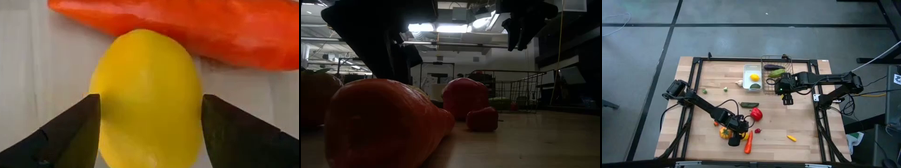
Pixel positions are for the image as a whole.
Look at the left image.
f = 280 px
Euclidean distance, fingertips → the lemon at (x=145, y=106), in centimeters?
Answer:
0.4 centimetres, roughly.
